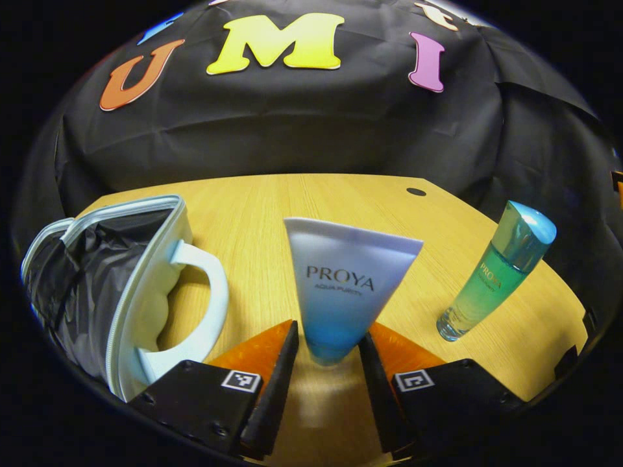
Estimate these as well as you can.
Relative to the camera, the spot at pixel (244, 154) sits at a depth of 48 cm.
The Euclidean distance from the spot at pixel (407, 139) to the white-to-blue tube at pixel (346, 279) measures 62 cm.
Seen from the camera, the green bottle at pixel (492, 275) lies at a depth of 9 cm.
